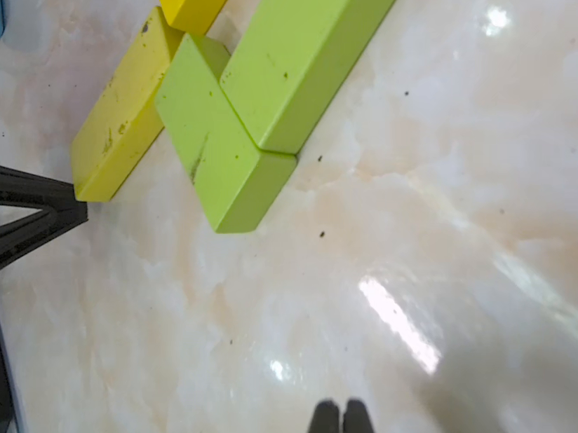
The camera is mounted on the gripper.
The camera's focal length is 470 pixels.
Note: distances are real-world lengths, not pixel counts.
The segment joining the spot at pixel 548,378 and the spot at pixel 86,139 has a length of 7.9 inches.
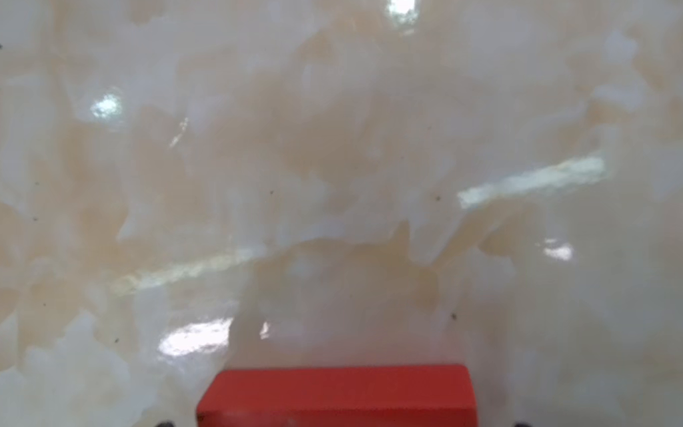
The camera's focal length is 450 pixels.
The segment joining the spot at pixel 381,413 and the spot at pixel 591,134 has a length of 2.8 inches.
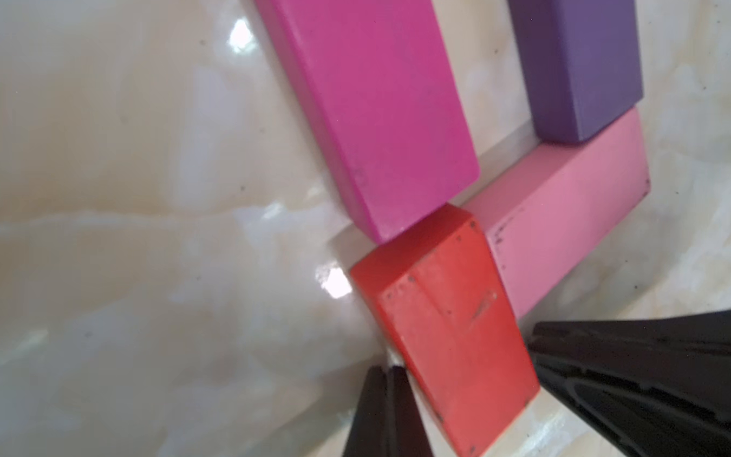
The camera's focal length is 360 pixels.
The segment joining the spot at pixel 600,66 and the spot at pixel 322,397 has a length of 4.1 inches.
